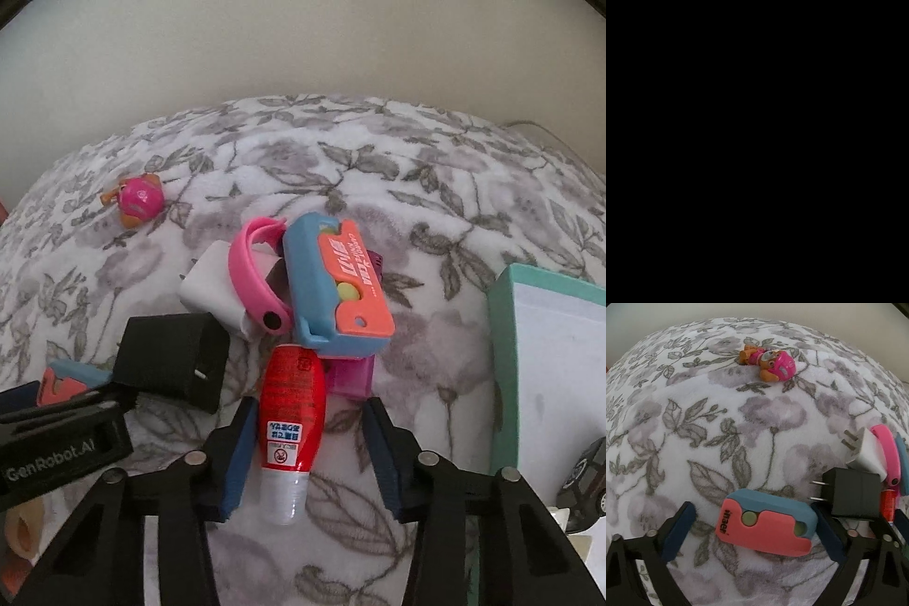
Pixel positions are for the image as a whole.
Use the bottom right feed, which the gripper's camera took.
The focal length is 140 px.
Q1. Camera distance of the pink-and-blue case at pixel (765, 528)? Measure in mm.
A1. 81 mm.

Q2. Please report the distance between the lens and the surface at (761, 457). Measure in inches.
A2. 4.9 in.

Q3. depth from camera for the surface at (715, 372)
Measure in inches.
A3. 5.6 in.

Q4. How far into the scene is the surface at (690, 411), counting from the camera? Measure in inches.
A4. 5.5 in.

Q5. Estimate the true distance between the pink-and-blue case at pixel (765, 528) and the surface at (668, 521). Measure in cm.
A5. 6.4 cm.

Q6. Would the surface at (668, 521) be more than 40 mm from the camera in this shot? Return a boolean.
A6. True

